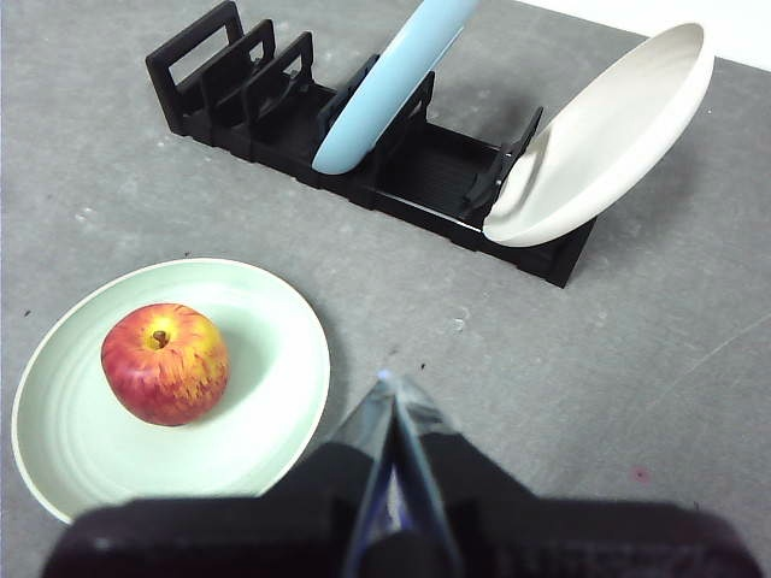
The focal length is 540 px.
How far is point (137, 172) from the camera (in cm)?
50.3
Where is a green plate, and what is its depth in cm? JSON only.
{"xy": [84, 452], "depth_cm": 34.3}
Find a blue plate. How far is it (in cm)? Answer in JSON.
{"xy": [431, 29], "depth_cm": 34.2}
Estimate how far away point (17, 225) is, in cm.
46.1
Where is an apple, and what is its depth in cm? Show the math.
Location: (164, 354)
Edge pixels: (139, 308), (194, 419)
Size in pixels = √((194 − 139)² + (419 − 308)²) = 124 px
Actual size ≈ 7.7 cm
Depth = focal length × actual size ÷ size in pixels = 540 × 7.7 ÷ 124 = 33.5 cm
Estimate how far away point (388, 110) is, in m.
0.37
